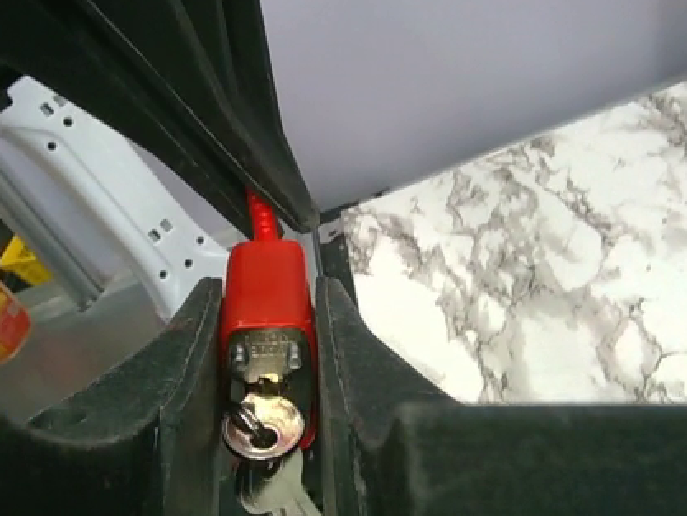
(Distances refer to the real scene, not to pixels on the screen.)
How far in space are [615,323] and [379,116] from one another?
0.341 m

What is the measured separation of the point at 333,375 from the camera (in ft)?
0.313

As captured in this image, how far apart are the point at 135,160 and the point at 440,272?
12.14 inches

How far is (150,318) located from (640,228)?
0.502m

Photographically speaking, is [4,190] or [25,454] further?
[4,190]

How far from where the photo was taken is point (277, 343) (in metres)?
0.122

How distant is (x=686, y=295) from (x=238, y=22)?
440 millimetres

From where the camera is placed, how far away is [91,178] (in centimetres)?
40.1

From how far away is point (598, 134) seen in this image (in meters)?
0.666

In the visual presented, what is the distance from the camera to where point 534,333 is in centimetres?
52.6

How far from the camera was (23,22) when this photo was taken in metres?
0.126

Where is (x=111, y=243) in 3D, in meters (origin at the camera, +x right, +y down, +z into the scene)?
(-0.155, -0.010, 0.424)

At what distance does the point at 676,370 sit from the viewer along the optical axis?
1.519ft

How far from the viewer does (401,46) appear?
0.669 meters

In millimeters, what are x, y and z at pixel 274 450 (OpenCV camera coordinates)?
(-13, 34, 118)

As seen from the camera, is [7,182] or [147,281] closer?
[147,281]

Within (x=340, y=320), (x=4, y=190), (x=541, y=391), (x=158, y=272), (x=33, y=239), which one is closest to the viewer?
(x=340, y=320)
